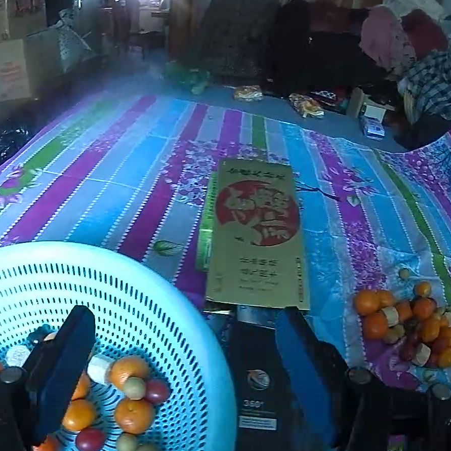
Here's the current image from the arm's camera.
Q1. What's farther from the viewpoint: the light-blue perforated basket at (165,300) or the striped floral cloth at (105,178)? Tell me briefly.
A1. The striped floral cloth, by depth.

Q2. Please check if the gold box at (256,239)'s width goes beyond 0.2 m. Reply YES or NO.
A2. NO

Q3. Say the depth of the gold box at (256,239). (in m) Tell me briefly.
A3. Depth: 0.372 m.

